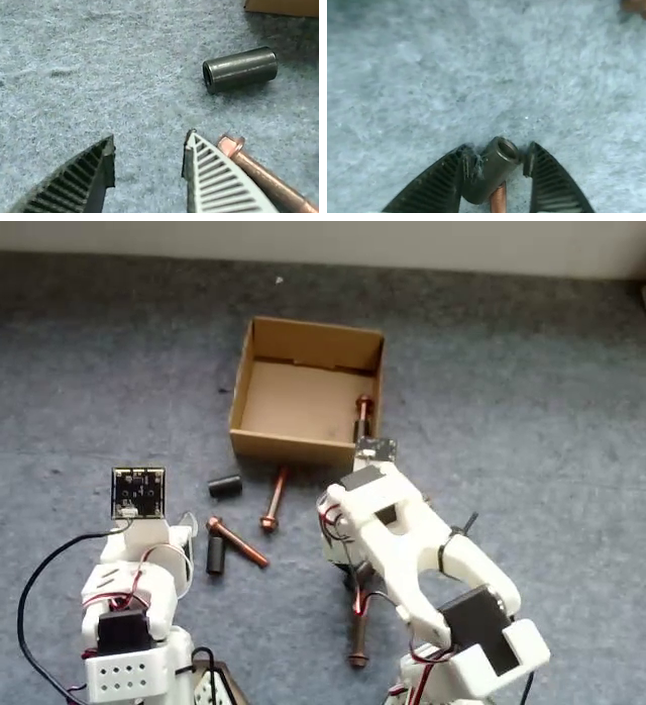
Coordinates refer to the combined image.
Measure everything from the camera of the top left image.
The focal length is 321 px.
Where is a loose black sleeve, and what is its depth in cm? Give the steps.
Position in the image: (240, 69)
Edges: (237, 53), (243, 84)
Size in the image = √((243 - 237)² + (84 - 53)²) = 32 px
True size ≈ 1.7 cm
Distance = focal length · true size / size in the image = 321 · 1.7 / 32 = 17.1 cm
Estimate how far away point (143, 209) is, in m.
0.159
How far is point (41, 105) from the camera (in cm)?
18.3
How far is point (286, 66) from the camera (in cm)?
17.6
